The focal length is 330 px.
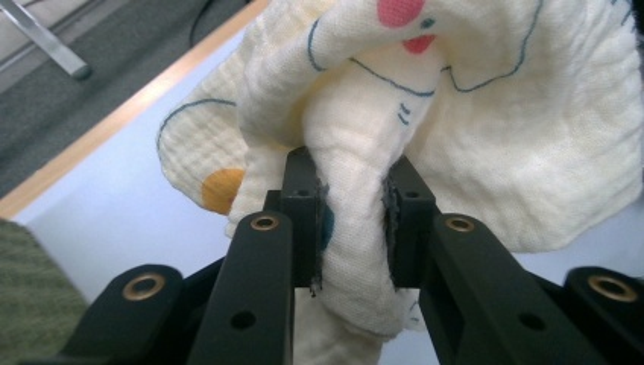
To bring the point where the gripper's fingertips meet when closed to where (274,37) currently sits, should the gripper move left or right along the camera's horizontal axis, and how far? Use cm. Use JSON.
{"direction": "left", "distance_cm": 2.0}

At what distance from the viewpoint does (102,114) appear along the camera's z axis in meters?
1.123

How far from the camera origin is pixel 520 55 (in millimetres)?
92

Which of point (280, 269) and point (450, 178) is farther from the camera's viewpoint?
point (450, 178)

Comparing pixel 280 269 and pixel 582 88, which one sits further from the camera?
pixel 582 88

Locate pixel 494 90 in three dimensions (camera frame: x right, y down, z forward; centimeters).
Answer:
(5.4, -2.9, 10.3)

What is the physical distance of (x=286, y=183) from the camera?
0.090 meters

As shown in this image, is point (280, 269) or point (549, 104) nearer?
point (280, 269)

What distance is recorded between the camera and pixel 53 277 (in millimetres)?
258

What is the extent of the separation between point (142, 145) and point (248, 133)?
0.264 m

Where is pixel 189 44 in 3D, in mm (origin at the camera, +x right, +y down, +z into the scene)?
(-505, -523, 1244)

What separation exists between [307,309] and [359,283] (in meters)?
0.019

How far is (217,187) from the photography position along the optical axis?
133 millimetres

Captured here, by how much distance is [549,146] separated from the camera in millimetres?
108

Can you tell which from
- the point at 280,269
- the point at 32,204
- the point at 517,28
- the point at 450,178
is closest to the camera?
the point at 280,269

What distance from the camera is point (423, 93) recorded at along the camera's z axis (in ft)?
0.323

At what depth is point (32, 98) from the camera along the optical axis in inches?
45.34

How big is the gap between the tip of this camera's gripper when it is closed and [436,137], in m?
0.037

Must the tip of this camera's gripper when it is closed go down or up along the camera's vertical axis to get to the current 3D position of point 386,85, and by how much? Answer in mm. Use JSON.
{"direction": "up", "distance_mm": 23}

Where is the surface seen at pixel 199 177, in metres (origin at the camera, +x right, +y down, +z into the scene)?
(-0.048, -0.002, 0.130)

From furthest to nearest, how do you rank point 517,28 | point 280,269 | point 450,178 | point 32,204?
1. point 32,204
2. point 450,178
3. point 517,28
4. point 280,269

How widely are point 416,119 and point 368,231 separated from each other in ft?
0.127

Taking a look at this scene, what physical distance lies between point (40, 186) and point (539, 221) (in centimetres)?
40.7

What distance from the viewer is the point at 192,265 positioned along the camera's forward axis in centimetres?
28.0

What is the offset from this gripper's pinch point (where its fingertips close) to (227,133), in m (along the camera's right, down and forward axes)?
(-0.040, -0.014, 0.016)

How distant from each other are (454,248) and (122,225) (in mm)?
309
